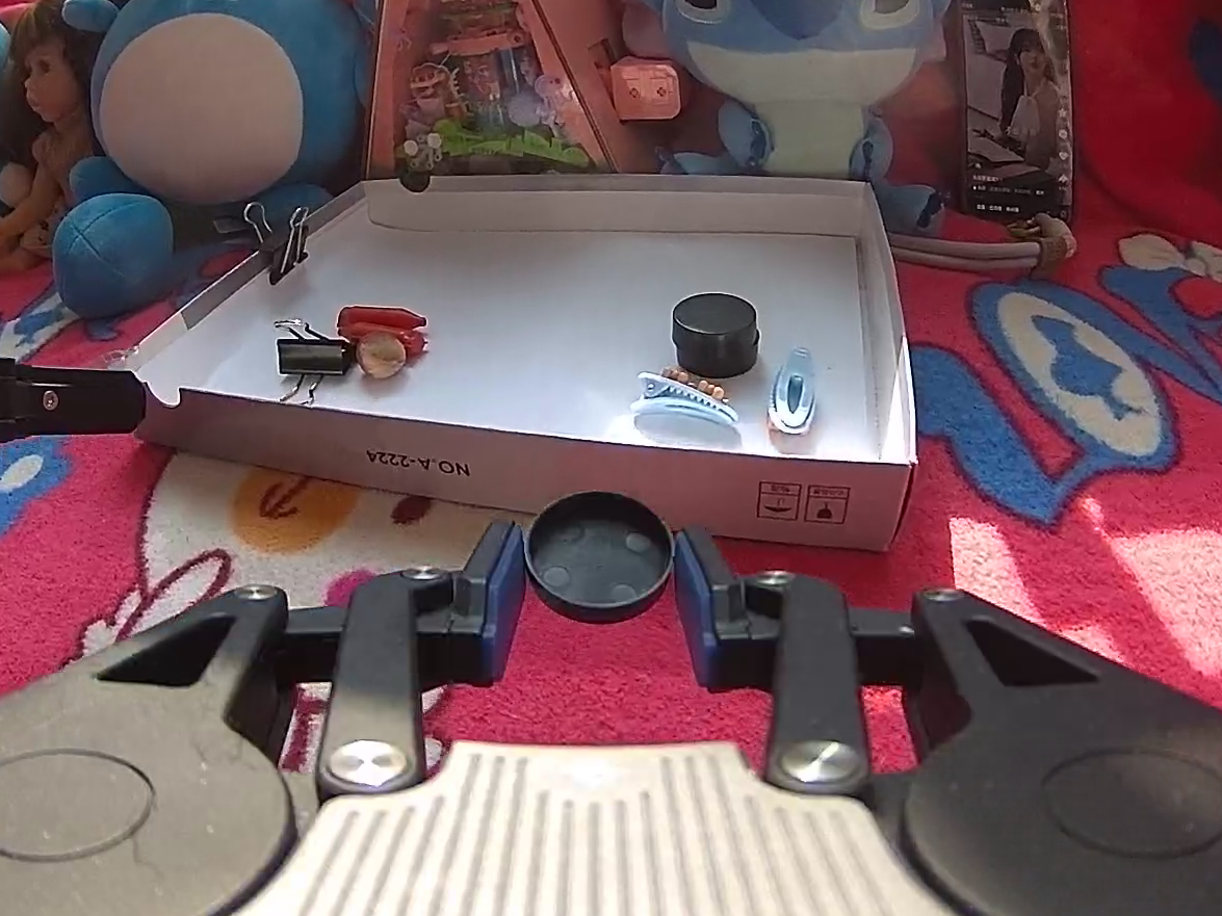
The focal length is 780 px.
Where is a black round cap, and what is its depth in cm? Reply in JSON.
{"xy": [712, 326], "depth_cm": 29.4}
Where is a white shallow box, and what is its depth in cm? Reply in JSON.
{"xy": [545, 285], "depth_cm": 37.9}
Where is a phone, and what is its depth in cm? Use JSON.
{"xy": [1013, 12], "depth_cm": 39.6}
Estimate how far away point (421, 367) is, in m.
0.325
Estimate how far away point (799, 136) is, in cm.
39.2
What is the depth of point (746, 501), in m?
0.219
